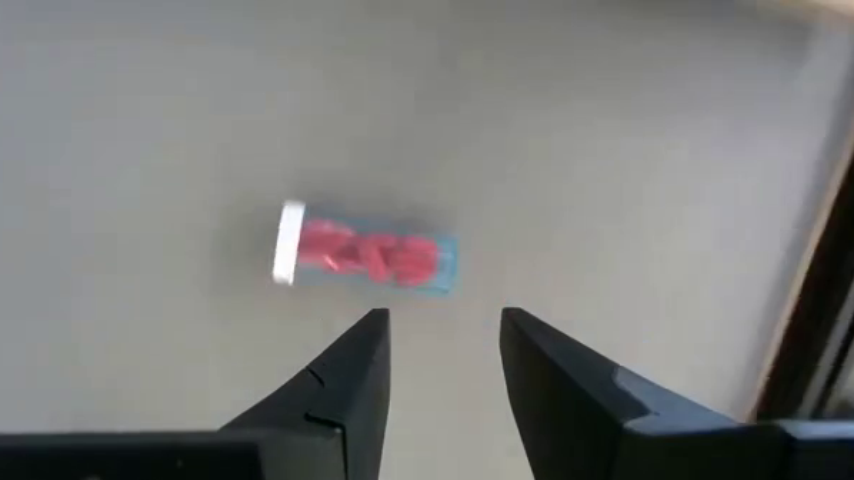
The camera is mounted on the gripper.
Would the gripper have to move left or right to meet the white cap at column 289, row 243?
A. left
B. right
-> A
how far ahead of the gripper tips is the white cap at column 289, row 243 along its axis
A. 69mm
B. 150mm
C. 328mm
D. 715mm
-> A
